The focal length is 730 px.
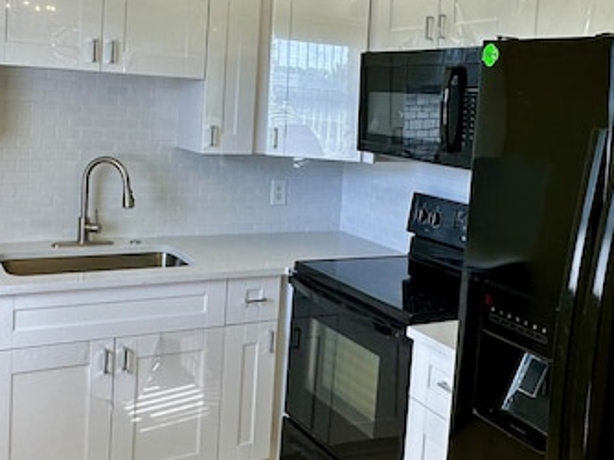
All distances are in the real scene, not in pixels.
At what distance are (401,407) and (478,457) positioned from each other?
56 cm

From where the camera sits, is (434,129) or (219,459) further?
(219,459)

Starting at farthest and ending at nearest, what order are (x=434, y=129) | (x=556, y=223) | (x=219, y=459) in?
(x=219, y=459) → (x=434, y=129) → (x=556, y=223)

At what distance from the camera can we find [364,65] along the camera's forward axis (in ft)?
9.78

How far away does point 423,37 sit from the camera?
2.79 m

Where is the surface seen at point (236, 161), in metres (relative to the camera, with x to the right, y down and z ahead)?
(-0.35, -0.34, 3.59)

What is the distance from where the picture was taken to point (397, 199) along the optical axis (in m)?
3.47

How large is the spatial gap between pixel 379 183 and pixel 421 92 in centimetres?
103

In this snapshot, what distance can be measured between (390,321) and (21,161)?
5.72 ft

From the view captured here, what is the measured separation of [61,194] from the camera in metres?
3.22

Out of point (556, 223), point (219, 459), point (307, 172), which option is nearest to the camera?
point (556, 223)

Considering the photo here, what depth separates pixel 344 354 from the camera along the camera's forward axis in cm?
273

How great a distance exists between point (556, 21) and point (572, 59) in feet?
2.74

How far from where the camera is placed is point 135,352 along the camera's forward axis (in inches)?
112

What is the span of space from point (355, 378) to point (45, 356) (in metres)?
1.10

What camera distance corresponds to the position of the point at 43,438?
8.99 feet

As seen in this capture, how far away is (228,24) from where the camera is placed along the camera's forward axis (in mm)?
3149

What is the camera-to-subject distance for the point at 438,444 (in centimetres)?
222

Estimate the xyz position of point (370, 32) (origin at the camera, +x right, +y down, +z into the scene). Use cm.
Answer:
(28, -86, 310)

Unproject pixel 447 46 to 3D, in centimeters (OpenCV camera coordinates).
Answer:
(53, -68, 267)

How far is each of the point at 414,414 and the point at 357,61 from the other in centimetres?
153

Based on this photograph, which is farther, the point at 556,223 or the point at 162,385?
the point at 162,385

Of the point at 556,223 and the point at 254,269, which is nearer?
the point at 556,223
